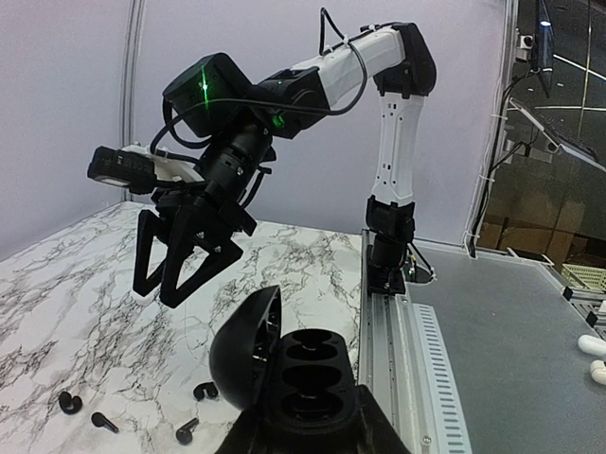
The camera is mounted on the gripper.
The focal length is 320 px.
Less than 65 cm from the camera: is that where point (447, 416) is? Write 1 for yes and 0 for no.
1
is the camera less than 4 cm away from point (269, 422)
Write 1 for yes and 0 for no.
0
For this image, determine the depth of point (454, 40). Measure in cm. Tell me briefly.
Around 62.8 cm.
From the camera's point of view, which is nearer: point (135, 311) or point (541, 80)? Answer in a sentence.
Point (135, 311) sits closer.
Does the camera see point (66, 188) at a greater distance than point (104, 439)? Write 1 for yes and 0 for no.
1
